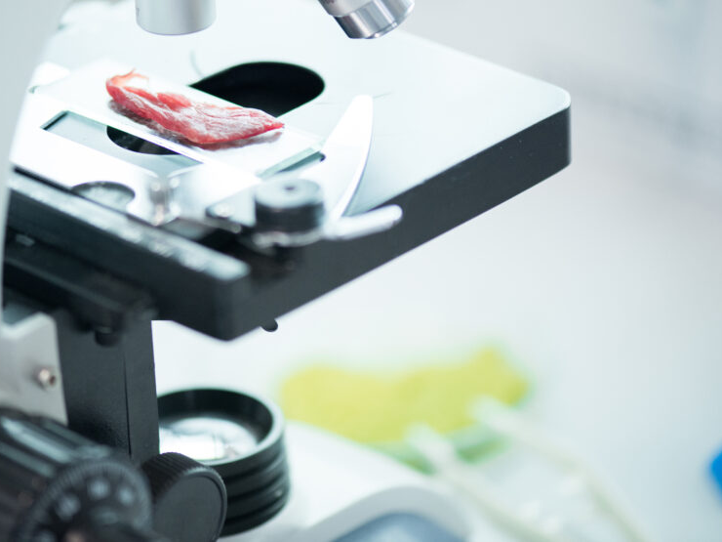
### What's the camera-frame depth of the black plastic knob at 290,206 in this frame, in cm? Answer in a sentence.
The camera is separated from the black plastic knob at 290,206 by 45.5 cm.

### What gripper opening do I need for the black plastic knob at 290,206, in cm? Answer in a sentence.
Edge to edge, the black plastic knob at 290,206 spans 1.6 cm.

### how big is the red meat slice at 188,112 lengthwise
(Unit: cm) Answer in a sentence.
The estimated length of the red meat slice at 188,112 is 4.8 cm.

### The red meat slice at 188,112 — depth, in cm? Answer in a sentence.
The distance from the camera to the red meat slice at 188,112 is 52.9 cm.

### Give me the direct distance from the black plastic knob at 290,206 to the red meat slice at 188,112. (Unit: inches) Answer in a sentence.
The straight-line distance between the black plastic knob at 290,206 and the red meat slice at 188,112 is 3.3 in.

